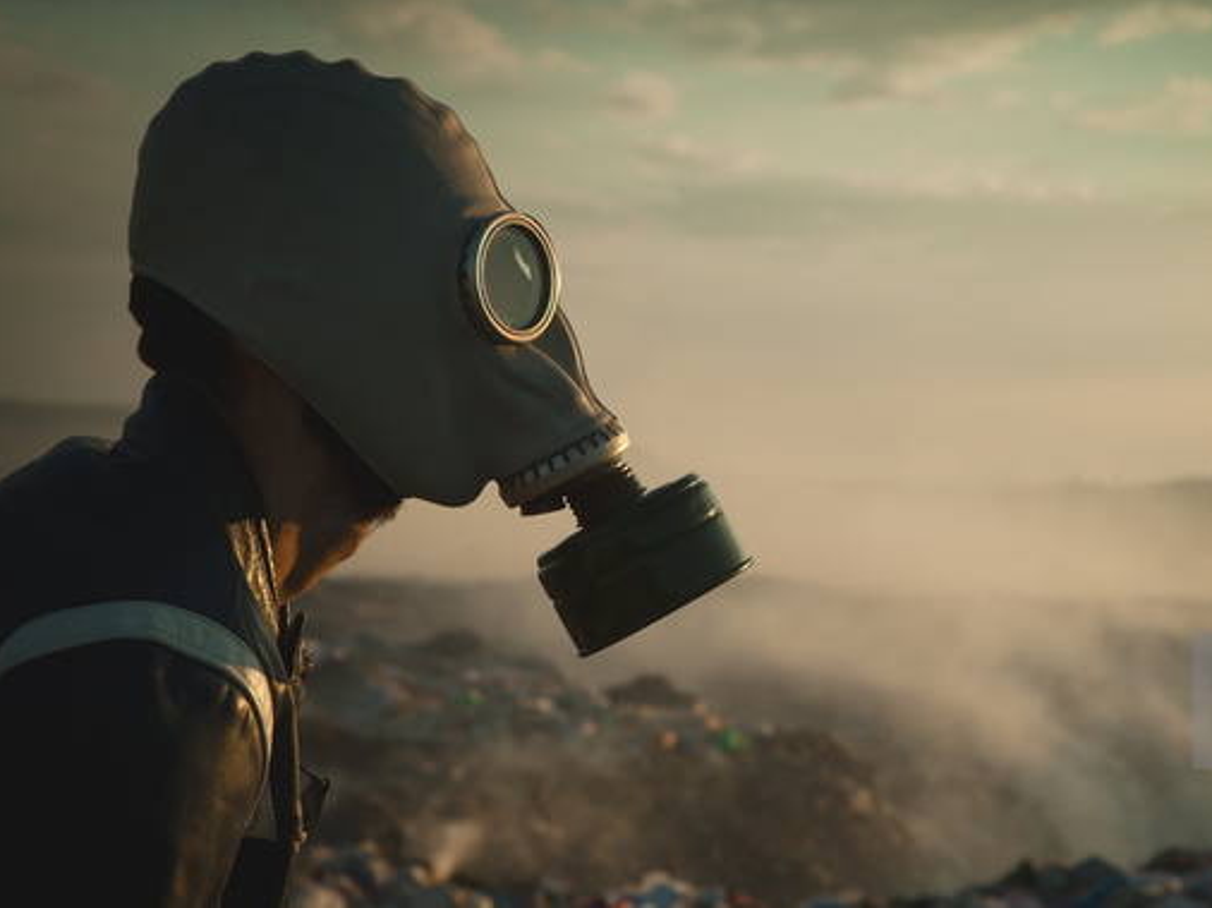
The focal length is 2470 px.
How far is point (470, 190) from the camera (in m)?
1.344
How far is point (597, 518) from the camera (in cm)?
142.1
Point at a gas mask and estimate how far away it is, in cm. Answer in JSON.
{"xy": [413, 317], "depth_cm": 131.2}
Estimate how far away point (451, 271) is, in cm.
130.6
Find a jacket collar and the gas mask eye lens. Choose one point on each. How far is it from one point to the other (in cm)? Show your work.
Jacket collar: pixel (209, 473), depth ≈ 126.7 cm
Gas mask eye lens: pixel (511, 279), depth ≈ 133.9 cm
Gap in the image plane ≈ 18.0 cm
Depth gap = 133.9 − 126.7 = 7.2 cm
Straight-line distance = √(gap in the image plane² + depth gap²) = √(18.0² + 7.2²) = 19.4 cm
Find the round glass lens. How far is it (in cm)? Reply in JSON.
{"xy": [516, 279], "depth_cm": 134.2}
